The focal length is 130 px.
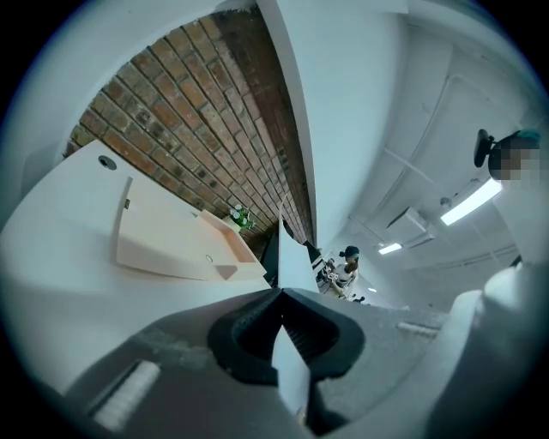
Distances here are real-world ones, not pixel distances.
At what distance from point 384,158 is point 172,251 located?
275.6 centimetres

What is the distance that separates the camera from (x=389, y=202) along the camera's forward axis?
224.3 centimetres

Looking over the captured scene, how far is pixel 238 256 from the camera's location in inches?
22.59

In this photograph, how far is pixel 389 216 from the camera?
247.9cm

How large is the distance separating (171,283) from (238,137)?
583 mm

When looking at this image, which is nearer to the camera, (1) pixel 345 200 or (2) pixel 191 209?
(2) pixel 191 209

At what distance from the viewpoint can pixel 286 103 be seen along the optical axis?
509 millimetres

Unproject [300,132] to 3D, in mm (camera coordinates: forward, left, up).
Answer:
(608, -125, 483)

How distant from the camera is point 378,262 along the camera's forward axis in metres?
3.724

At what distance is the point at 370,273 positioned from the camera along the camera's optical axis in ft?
12.997

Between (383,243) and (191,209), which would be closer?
(191,209)

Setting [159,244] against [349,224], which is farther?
[349,224]

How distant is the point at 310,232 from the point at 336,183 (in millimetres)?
1199

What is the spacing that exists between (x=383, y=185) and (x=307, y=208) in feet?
6.374

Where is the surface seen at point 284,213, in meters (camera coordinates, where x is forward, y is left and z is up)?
(1.220, -0.067, 0.079)

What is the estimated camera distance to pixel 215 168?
1.746 ft

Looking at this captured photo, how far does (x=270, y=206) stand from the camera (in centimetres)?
100.2

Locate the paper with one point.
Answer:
[292,253]
